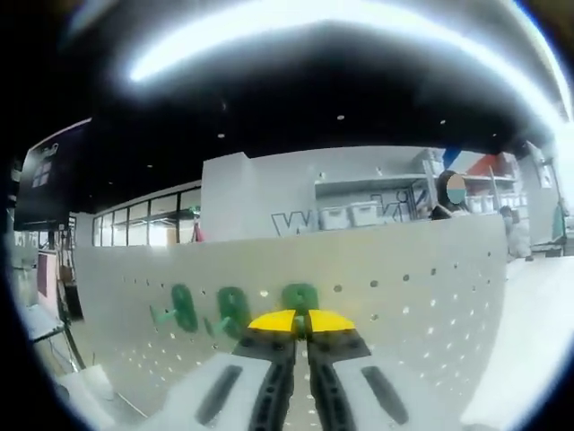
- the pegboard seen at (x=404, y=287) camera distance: 11.5 centimetres.
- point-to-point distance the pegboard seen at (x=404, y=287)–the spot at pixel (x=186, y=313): 17.2 centimetres.
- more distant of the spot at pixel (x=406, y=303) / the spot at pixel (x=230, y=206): The spot at pixel (x=230, y=206).
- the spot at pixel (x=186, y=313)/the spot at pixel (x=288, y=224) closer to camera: The spot at pixel (x=186, y=313).
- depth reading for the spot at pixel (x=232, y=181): 270.7 centimetres.
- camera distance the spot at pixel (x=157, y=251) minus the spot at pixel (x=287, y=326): 4.8 centimetres.
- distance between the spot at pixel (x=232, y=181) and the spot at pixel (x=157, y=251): 277.8 centimetres.
